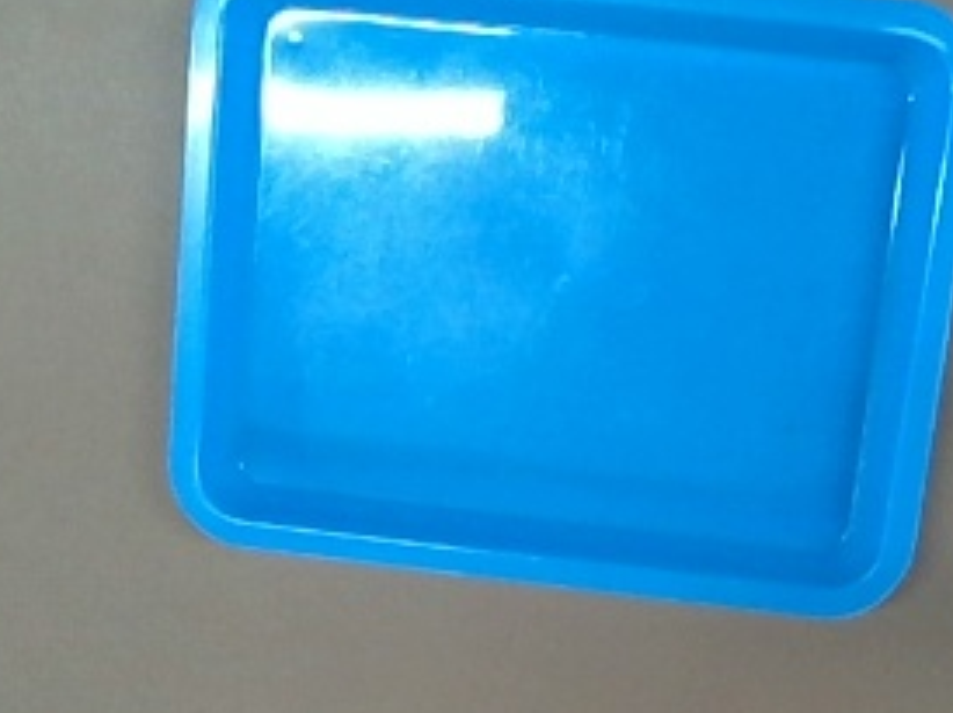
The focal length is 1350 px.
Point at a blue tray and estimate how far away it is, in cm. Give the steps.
Position in the image: (572, 259)
Edges: (185, 227), (948, 319)
Size in the image = √((948 − 185)² + (319 − 227)²) = 769 px
Real size ≈ 33.0 cm
Distance from the camera = focal length × real size / size in the image = 1350 × 33.0 / 769 = 57.9 cm
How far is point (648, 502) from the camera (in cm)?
62.0
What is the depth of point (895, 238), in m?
0.589
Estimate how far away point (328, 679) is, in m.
0.646
